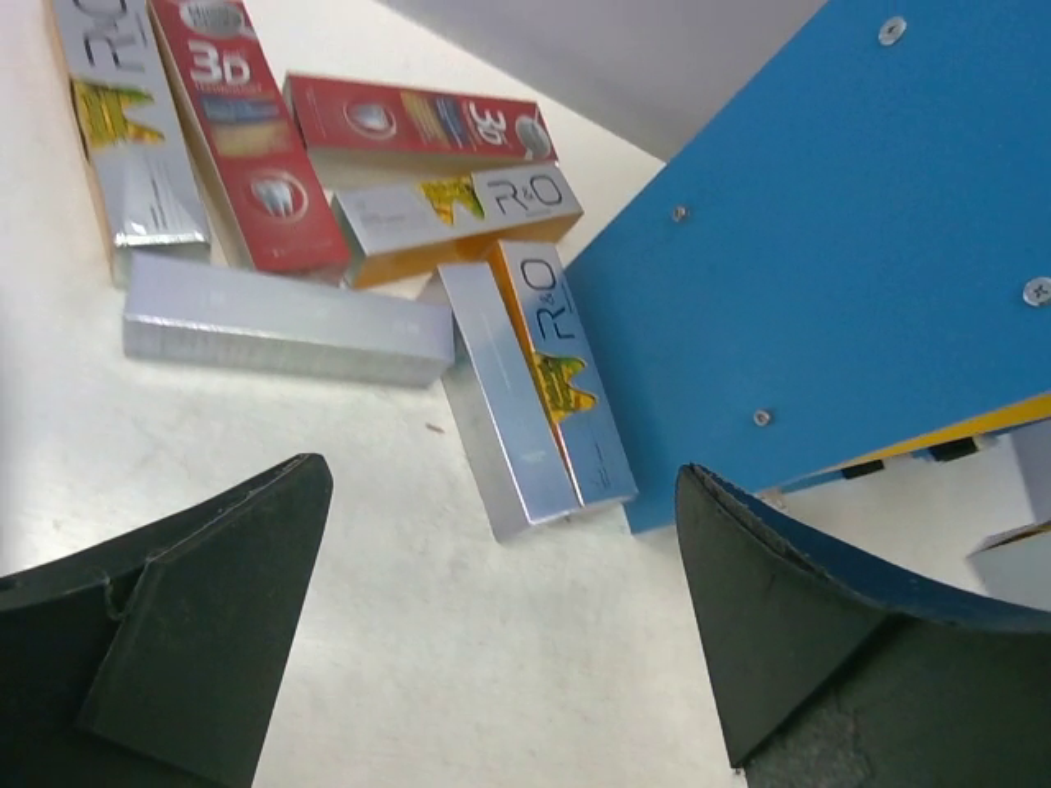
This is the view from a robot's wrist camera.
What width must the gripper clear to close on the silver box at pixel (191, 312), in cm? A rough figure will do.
around 5 centimeters

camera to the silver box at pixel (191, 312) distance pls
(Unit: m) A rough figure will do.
around 0.31 meters

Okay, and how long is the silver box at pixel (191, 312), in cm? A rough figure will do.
around 17 centimeters

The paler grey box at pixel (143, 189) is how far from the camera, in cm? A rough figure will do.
around 33 centimeters

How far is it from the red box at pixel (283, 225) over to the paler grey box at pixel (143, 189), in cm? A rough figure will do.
around 7 centimeters

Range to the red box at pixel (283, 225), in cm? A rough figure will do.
around 36 centimeters

